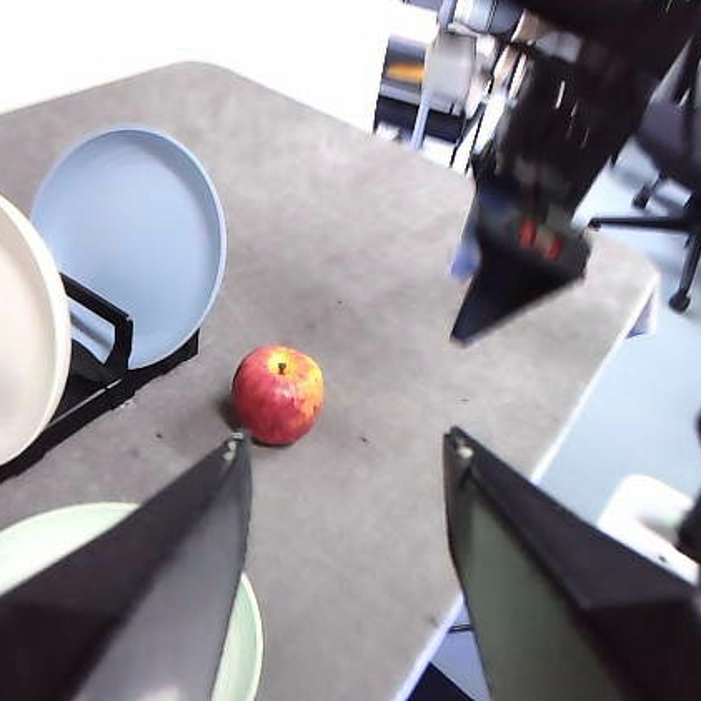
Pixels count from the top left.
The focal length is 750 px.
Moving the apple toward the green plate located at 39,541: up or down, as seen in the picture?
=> down
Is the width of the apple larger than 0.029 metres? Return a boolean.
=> True
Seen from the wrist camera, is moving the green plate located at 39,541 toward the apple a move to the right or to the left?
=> right
